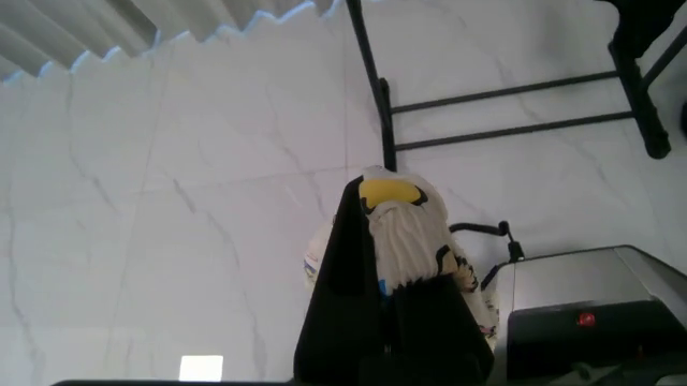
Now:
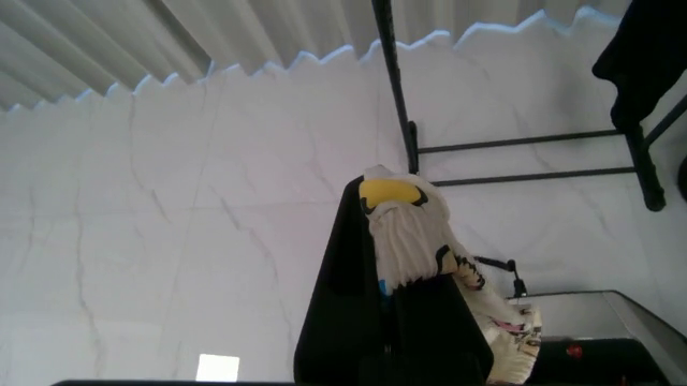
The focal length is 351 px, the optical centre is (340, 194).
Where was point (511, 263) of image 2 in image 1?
[503, 225]
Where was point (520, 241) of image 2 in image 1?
[506, 204]
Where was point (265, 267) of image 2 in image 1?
[225, 253]
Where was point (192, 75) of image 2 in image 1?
[136, 47]
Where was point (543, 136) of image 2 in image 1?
[529, 85]
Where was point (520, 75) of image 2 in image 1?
[500, 21]
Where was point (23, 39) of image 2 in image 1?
out of view
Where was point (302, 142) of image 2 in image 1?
[261, 110]
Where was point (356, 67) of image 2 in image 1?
[319, 23]
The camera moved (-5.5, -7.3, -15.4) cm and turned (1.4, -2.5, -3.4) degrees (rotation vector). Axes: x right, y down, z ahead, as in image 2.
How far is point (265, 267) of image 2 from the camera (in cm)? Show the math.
Same point in image 1: (225, 253)
Lens distortion: small
Corrected for the turn = (225, 253) rotated by (-1.4, 2.5, 3.4) degrees = (238, 255)
Shift in x = 238 - 265 = -27 px
Pixels from centre = 238 - 340 = -102 px
Depth = (focal length · move right - pixels from centre · move ahead) / shift = (351 · (-5.5) - (-102) · (-15.4)) / (-27) = (-1930.5 - 1570.8) / (-27) = -3501.3 / (-27) = 129.7 cm
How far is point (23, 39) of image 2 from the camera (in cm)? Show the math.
Same point in image 1: out of view, so can't triangulate
Estimated depth ≈ 156.4 cm
